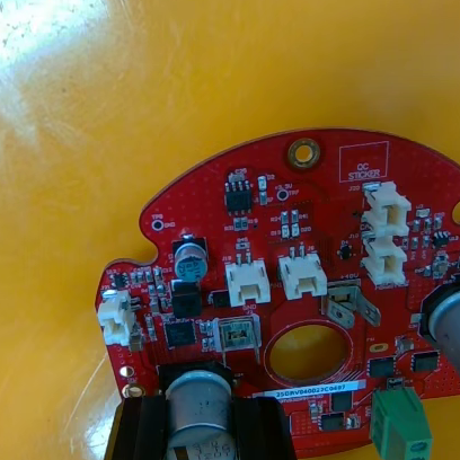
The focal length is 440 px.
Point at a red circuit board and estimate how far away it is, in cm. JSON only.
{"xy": [330, 202], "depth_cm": 9.5}
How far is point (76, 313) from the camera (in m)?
0.109
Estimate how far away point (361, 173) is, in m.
0.093
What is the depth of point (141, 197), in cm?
10.2
